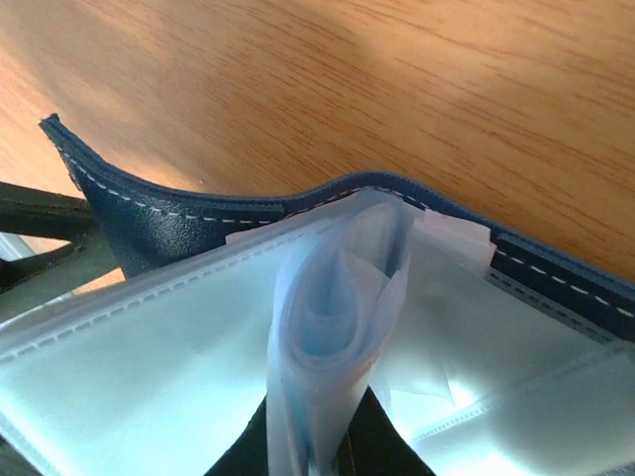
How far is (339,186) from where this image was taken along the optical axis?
8.0cm

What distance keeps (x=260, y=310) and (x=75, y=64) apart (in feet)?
0.390

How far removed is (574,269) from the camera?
0.204 feet

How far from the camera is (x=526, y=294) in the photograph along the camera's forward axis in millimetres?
68

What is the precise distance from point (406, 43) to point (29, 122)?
0.204 m

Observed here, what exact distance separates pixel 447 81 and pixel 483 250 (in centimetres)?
2.9

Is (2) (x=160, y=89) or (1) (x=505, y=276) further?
(2) (x=160, y=89)

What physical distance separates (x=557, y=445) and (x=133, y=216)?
9.4 cm

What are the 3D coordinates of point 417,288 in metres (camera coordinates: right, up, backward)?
(0.020, -0.010, -0.079)

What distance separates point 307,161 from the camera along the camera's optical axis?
0.091 meters

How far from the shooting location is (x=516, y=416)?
78mm

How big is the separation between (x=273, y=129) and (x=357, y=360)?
0.055m

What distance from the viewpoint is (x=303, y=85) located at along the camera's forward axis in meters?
0.081

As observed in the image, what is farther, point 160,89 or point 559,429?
point 160,89

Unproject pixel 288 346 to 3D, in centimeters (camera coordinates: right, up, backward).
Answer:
(-0.5, -1.9, -6.8)

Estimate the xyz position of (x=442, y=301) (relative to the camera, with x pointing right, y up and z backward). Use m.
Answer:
(0.024, -0.012, -0.078)

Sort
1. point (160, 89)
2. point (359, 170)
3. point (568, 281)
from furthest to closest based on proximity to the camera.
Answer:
point (160, 89) → point (359, 170) → point (568, 281)

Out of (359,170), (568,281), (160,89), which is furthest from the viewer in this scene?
(160,89)

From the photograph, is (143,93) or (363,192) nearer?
(363,192)

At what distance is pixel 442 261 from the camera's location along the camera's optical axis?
7.4cm

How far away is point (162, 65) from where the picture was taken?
107 mm

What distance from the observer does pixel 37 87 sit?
168 millimetres
